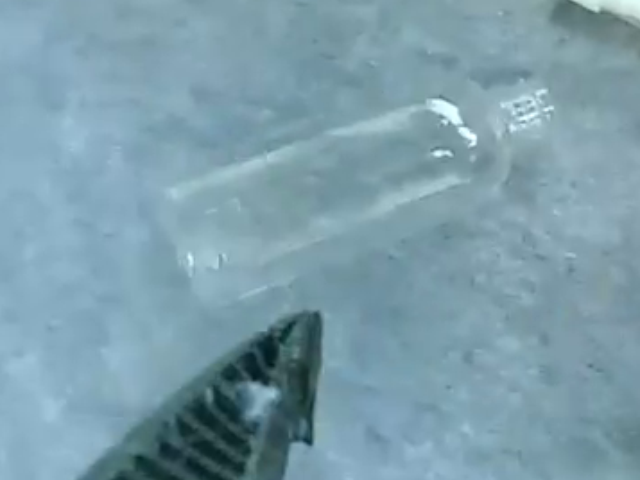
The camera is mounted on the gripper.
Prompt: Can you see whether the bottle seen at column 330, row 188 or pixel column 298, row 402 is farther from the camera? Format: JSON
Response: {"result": "bottle seen at column 330, row 188"}

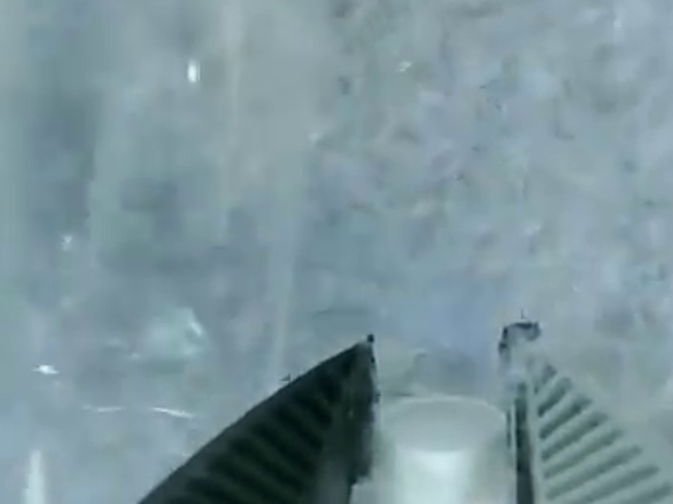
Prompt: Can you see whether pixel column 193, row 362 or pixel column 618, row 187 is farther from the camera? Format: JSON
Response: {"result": "pixel column 193, row 362"}

